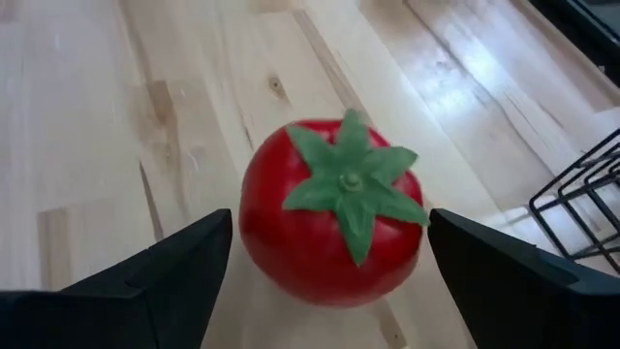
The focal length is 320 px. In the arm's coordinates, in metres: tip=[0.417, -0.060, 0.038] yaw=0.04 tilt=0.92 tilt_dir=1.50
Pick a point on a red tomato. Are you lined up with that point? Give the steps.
Red tomato: at (329, 228)
Going straight down, the gripper lands at: (339, 225)
Error right in the picture ~ -0.006 m
Error up in the picture ~ -0.008 m
Picture right, in the arm's axes = (cos(yaw), sin(yaw)) = (cos(0.04), sin(0.04)) = (0.999, 0.040)
Picture up, in the arm's axes = (-sin(yaw), cos(yaw)) = (-0.040, 0.999)
Move = error right * picture right + error up * picture up = -0.006 * (0.999, 0.040) + (-0.008) * (-0.040, 0.999) = (-0.006, -0.008) m
Goal = tip + move = (0.417, -0.060) + (-0.006, -0.008) = (0.411, -0.068) m
Length of the move = sqrt((-0.006)**2 + (-0.008)**2) = 0.010 m
Lined up (within 0.02 m)? 0.010 < 0.02, so yes
